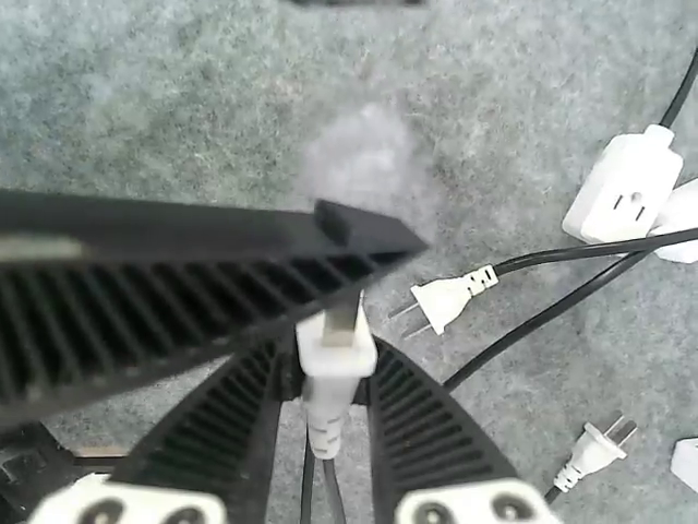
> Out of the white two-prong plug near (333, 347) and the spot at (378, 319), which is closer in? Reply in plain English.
The white two-prong plug near (333, 347), by the look of it.
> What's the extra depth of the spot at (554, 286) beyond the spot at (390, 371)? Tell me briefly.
Something like 5.0 inches.
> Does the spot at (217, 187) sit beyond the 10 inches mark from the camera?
no
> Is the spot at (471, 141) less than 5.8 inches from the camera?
no
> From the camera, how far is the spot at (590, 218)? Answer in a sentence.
I'd say 8.6 inches.
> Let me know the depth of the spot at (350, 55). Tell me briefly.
Looks like 8.2 inches.
